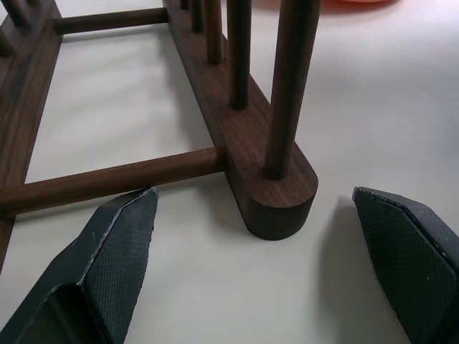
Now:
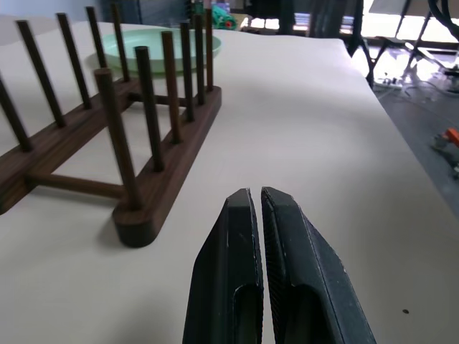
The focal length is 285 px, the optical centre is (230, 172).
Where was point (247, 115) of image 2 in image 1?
hidden
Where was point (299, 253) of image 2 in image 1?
on the gripper
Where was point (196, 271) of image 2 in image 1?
on the gripper
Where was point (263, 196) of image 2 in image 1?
on the gripper
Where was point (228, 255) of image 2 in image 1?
on the gripper
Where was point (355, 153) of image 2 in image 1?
out of view
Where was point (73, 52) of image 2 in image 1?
out of view
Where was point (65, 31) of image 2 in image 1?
out of view
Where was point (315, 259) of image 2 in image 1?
on the gripper
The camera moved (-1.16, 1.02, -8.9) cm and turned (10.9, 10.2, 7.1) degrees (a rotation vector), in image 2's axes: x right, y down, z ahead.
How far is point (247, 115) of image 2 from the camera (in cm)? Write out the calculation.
Match in image 1: hidden, so can't triangulate
Depth by eye ≈ 31.9 cm
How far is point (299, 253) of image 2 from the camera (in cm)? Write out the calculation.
Match in image 1: it moves with the camera, so can't triangulate
Depth by eye ≈ 6.6 cm
